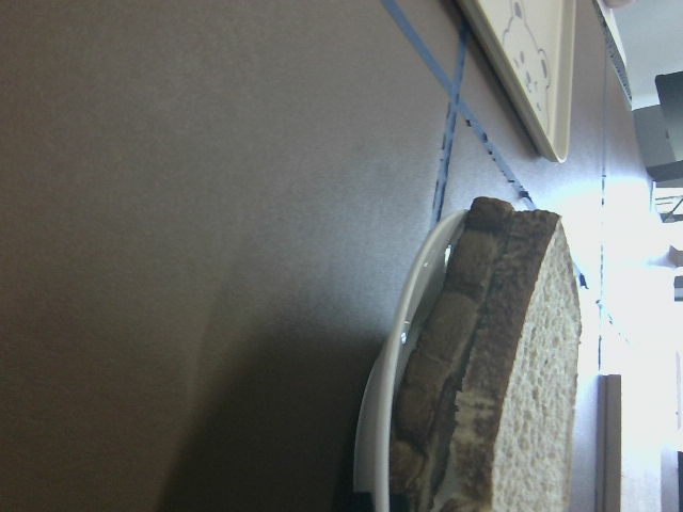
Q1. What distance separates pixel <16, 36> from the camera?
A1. About 0.119 metres.

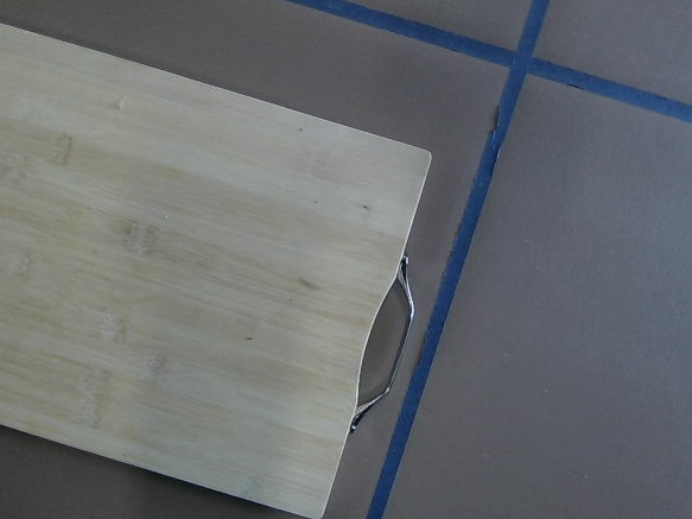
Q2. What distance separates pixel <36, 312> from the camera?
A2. About 0.337 metres.

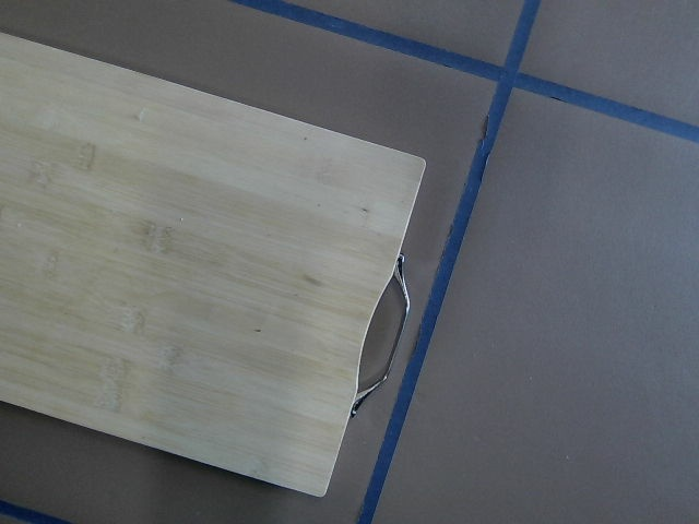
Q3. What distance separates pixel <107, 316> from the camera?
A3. About 0.336 metres.

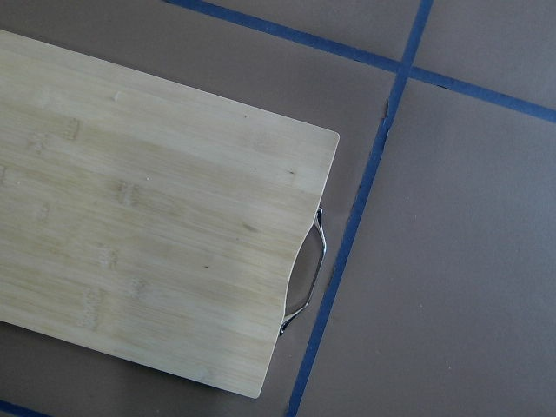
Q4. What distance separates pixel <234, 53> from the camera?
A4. About 0.344 metres.

